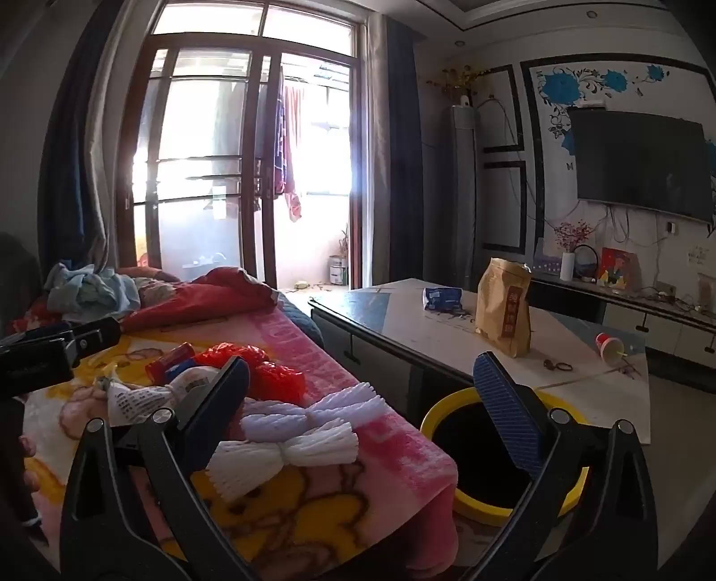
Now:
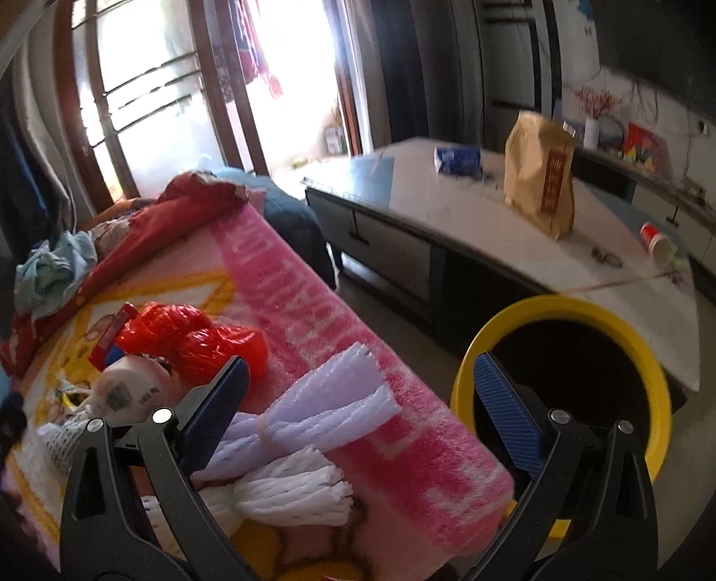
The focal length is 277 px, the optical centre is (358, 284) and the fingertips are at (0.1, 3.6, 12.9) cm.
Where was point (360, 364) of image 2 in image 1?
[365, 390]
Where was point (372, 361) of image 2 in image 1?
[372, 390]
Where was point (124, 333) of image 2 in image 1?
[208, 353]
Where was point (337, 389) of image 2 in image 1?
[352, 398]
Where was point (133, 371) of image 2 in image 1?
[216, 373]
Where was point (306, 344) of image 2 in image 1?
[327, 390]
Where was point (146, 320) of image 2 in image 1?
[230, 348]
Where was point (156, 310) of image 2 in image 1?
[235, 345]
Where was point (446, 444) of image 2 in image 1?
[412, 438]
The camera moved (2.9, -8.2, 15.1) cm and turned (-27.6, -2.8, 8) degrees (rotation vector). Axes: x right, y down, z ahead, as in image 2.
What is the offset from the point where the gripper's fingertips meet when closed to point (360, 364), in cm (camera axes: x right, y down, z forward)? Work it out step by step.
Same point in image 1: (365, 390)
Lens distortion: small
Corrected for the turn = (365, 390) rotated by (27.6, 2.8, -8) degrees = (383, 249)
Disparity in y = 249 - 364 = -115 px
Pixels from centre = 249 - 284 = -35 px
Depth = (focal length * move down - pixels from centre * move ahead) / disparity = (277 * (-8.2) - (-35) * 15.1) / (-115) = (-2271.4 - (-528.5)) / (-115) = -1742.9 / (-115) = 15.2 cm
Right of the camera ≈ 0.2 cm
Down from the camera ≈ 4.5 cm
From the fingertips = (right, down, depth) - fingertips = (0.2, 4.5, 15.2) - (0.1, 3.6, 12.9) = (0.1, 0.9, 2.3) cm
Between the fingers? no
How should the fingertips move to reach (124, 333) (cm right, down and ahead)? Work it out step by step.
Same point in image 1: (208, 353)
Lens distortion: too large to triangulate
Estimated depth ≈ 16.5 cm
Right of the camera ≈ -19.3 cm
Down from the camera ≈ 4.1 cm
From the fingertips = (right, down, depth) - fingertips = (-19.3, 4.1, 16.5) - (0.1, 3.6, 12.9) = (-19.4, 0.5, 3.6) cm
Between the fingers? no
